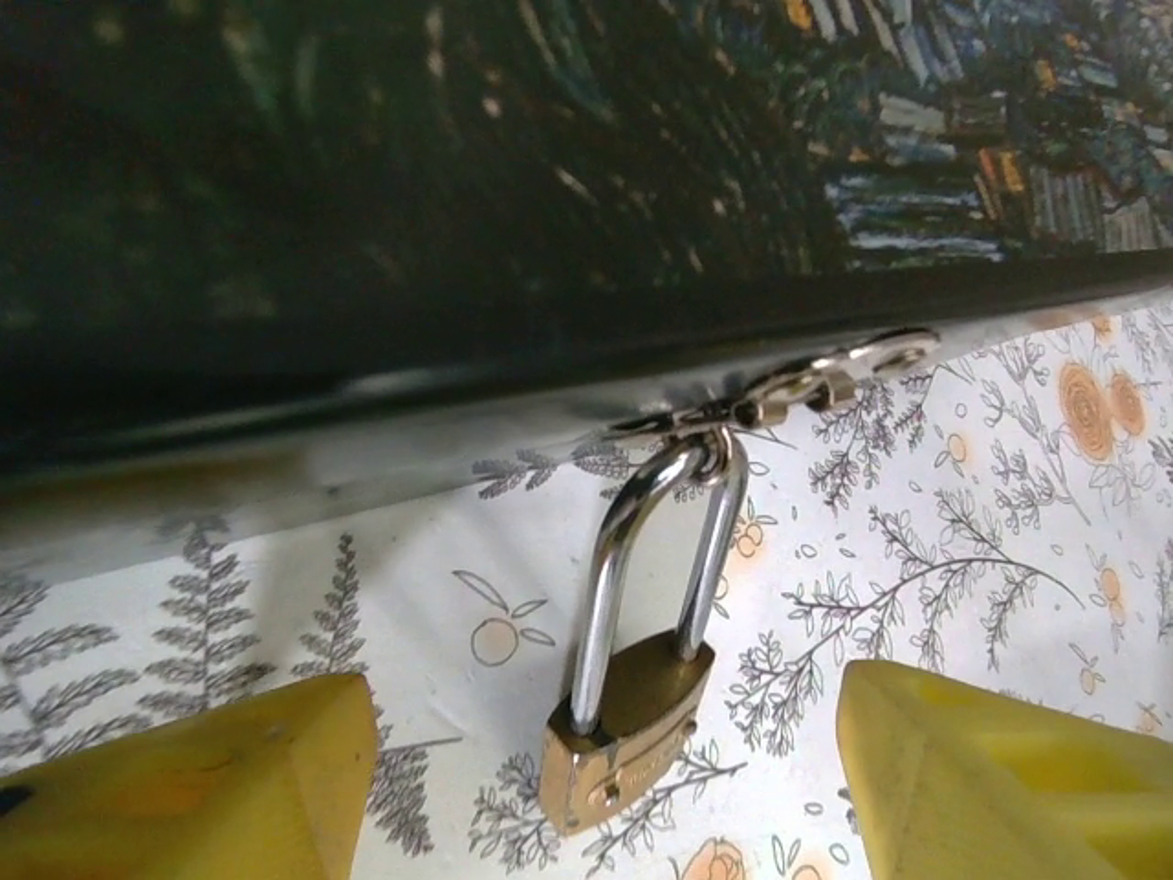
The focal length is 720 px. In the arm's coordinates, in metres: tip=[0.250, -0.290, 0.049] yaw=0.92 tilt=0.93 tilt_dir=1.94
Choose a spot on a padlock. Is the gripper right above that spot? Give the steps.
Padlock: pixel (620, 732)
Going straight down, the gripper lands at: (578, 700)
Offset right in the image ≈ 0.008 m
Offset up in the image ≈ -0.005 m
Image right, in the arm's axes = (cos(yaw), sin(yaw)) = (cos(0.92), sin(0.92)) = (0.606, 0.796)
Image up, in the arm's axes = (-sin(yaw), cos(yaw)) = (-0.796, 0.606)
Move = offset right × image right + offset up × image up = 0.008 × (0.606, 0.796) + (-0.005) × (-0.796, 0.606) = (0.009, 0.003) m
New position = tip + move = (0.250, -0.290) + (0.009, 0.003) = (0.259, -0.287) m
Length of the move = √(0.009² + 0.003²) = 0.009 m
Lined up (within 0.02 m)? 0.009 < 0.02, so yes
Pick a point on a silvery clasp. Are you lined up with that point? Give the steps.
Silvery clasp: pixel (814, 382)
Going straight down, the gripper lands at: (578, 700)
Offset right in the image ≈ -0.009 m (measured in the arm's xy plane; from this camera angle, the point appears right of the landing spot)
Offset up in the image ≈ 0.027 m
Image right, in the arm's axes = (cos(yaw), sin(yaw)) = (cos(0.92), sin(0.92)) = (0.606, 0.796)
Image up, in the arm's axes = (-sin(yaw), cos(yaw)) = (-0.796, 0.606)
Move = offset right × image right + offset up × image up = -0.009 × (0.606, 0.796) + 0.027 × (-0.796, 0.606) = (-0.027, 0.009) m
New position = tip + move = (0.250, -0.290) + (-0.027, 0.009) = (0.223, -0.281) m
Length of the move = √((-0.027)² + 0.009²) = 0.028 m
Lined up (within 0.02 m)? 0.028 ≥ 0.02, so no
